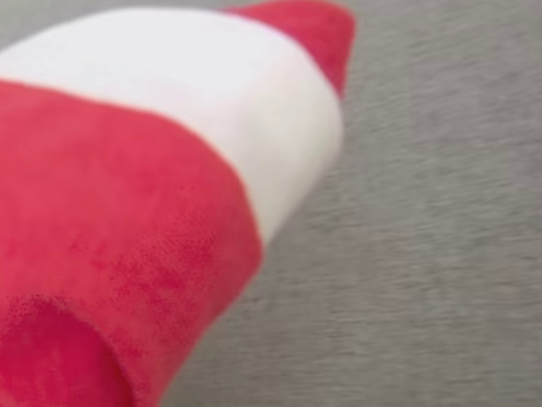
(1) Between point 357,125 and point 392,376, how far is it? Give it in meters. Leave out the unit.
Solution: 0.077
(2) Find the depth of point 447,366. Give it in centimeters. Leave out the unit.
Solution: 17.7
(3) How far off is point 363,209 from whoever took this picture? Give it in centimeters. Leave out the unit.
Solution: 20.2
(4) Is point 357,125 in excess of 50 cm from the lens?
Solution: no
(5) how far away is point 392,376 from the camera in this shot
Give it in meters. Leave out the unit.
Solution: 0.178
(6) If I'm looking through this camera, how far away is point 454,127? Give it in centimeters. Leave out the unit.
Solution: 21.0
